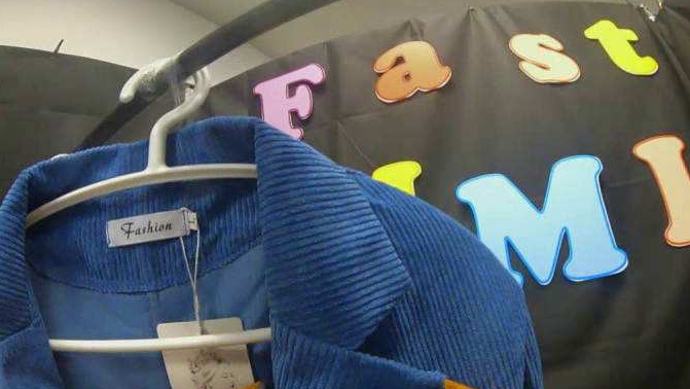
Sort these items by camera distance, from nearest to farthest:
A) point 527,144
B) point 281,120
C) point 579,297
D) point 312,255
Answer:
point 312,255 → point 579,297 → point 527,144 → point 281,120

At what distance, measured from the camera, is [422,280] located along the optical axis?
144 millimetres

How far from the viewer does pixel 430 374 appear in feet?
0.37

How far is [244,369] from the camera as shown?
0.15 meters

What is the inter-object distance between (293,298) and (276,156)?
66mm

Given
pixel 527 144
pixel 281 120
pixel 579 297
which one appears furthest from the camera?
pixel 281 120

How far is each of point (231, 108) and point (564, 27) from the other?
114.7 centimetres

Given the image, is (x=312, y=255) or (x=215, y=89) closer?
(x=312, y=255)

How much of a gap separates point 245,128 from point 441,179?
0.65 m

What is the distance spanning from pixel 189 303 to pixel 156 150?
0.09 meters

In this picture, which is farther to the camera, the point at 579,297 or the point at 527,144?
the point at 527,144

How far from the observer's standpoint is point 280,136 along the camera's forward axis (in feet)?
0.46

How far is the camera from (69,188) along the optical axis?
0.14 metres

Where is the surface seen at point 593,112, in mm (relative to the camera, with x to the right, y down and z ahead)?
(594, -250, 615)

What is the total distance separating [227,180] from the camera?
162 millimetres

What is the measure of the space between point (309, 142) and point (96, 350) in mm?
858

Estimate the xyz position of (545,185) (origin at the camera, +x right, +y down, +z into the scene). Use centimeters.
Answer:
(43.3, -3.5, 62.7)

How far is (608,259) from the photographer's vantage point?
0.52m

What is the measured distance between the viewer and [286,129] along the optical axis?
3.231ft

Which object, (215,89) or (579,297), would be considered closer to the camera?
(579,297)

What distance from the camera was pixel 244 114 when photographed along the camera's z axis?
108.6 centimetres

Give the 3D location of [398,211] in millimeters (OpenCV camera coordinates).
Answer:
(26, 9, 158)

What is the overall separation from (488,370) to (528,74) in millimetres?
843
